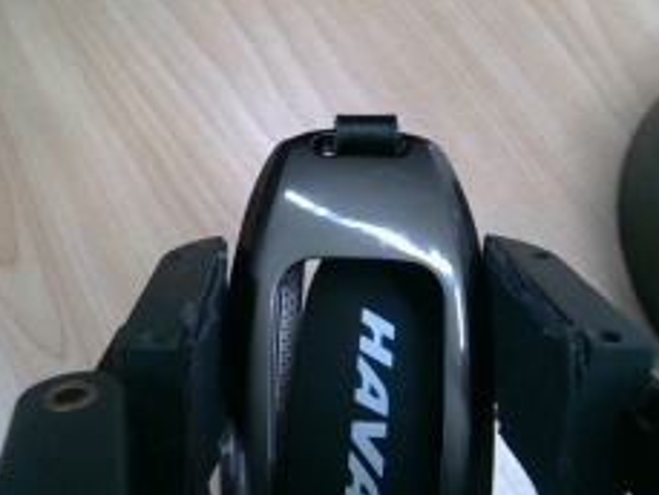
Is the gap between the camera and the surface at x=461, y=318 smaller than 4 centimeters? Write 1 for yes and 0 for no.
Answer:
0
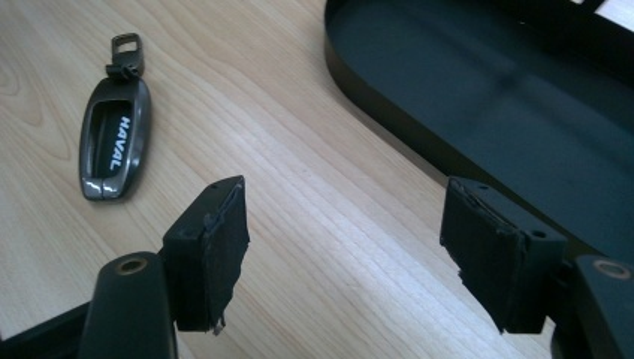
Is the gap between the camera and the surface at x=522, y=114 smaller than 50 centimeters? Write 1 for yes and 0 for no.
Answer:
1
